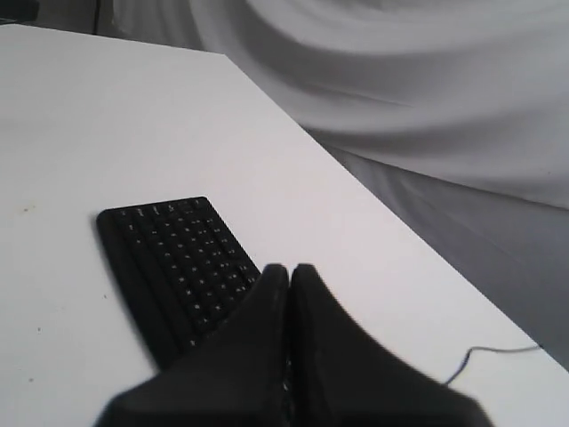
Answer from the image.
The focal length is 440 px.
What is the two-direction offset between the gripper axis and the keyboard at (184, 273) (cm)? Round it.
10 left, 17 down
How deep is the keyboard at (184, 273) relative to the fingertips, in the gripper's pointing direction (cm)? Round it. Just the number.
31
